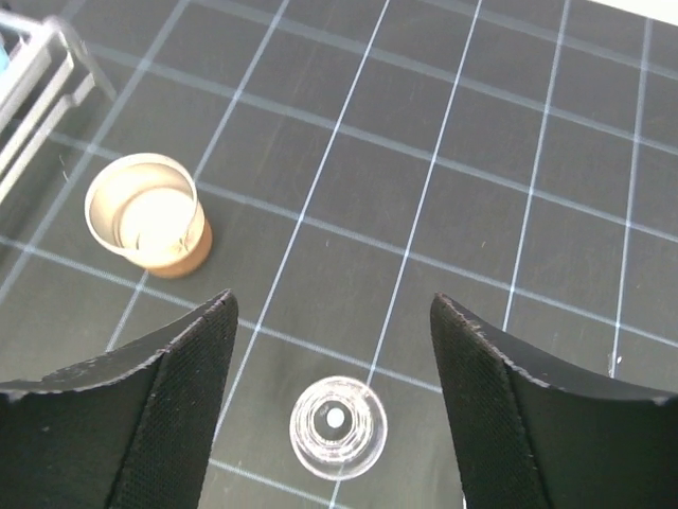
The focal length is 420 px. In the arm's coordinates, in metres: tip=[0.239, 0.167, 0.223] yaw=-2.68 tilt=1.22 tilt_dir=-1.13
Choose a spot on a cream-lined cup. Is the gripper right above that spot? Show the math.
Cream-lined cup: at (144, 214)
Where the gripper would land: (323, 361)
Error right in the image ≈ -0.154 m
Error up in the image ≈ 0.117 m
Image right, in the arm's axes = (cos(yaw), sin(yaw)) = (cos(-2.68), sin(-2.68)) = (-0.895, -0.445)
Image up, in the arm's axes = (-sin(yaw), cos(yaw)) = (0.445, -0.895)
Move = error right × image right + error up × image up = -0.154 × (-0.895, -0.445) + 0.117 × (0.445, -0.895) = (0.190, -0.036) m
Goal = tip + move = (0.239, 0.167) + (0.190, -0.036) = (0.429, 0.131) m
Distance to move = √(0.190² + (-0.036)²) = 0.193 m
Lined up (within 0.02 m)? 0.193 ≥ 0.02, so no
